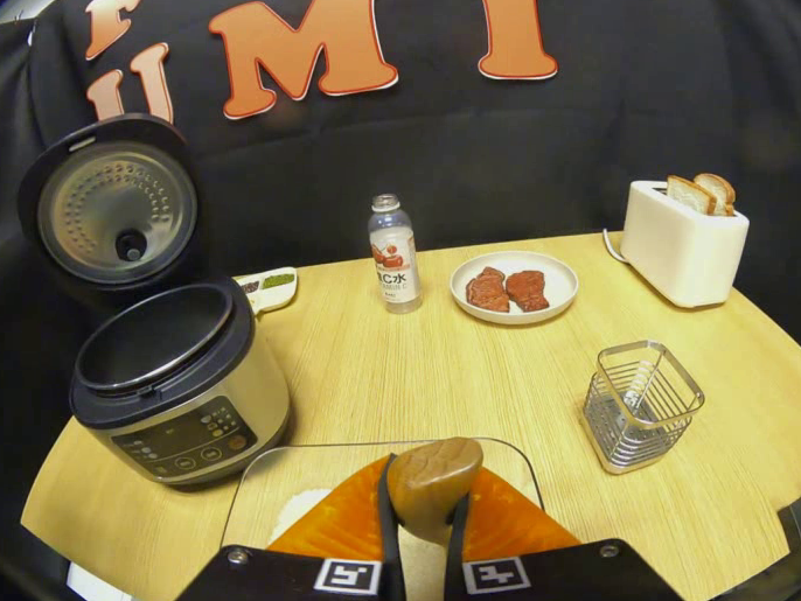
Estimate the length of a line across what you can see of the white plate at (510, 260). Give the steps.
Real size ~ 20.5 cm
Edge pixels: (450, 288), (577, 288)
Apparent size = 577 - 450 = 127 px
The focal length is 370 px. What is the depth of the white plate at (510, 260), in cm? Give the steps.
Depth = focal length * real size / apparent size = 370 * 20.5 / 127 = 59.7 cm
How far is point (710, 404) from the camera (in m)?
0.304
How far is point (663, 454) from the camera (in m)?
0.250
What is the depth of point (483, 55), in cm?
55.8
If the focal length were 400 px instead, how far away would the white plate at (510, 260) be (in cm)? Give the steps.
Depth = focal length * real size / apparent size = 400 * 20.5 / 127 = 64.6 cm
